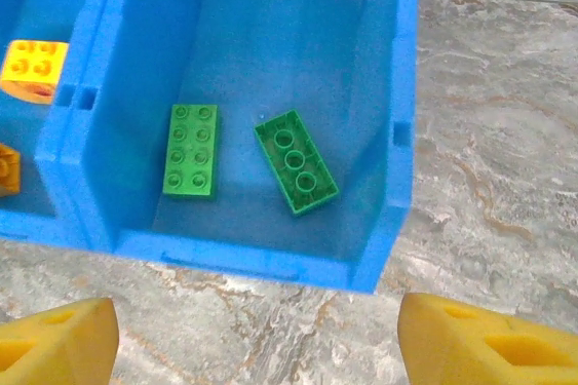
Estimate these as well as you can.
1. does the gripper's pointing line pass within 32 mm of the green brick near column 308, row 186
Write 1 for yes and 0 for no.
0
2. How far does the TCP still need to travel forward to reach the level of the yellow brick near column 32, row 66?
Approximately 203 mm.
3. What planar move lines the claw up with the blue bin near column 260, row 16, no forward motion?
Right by 5 mm / up by 42 mm.
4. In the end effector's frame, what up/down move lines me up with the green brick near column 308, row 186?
Down by 52 mm.
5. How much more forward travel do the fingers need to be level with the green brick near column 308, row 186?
Approximately 160 mm.
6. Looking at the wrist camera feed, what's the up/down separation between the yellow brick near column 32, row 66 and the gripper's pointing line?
Up by 17 mm.
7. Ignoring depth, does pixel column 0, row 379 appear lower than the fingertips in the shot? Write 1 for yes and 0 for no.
1.
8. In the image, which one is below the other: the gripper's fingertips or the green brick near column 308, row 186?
The gripper's fingertips.
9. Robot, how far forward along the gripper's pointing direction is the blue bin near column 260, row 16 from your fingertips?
Approximately 267 mm.
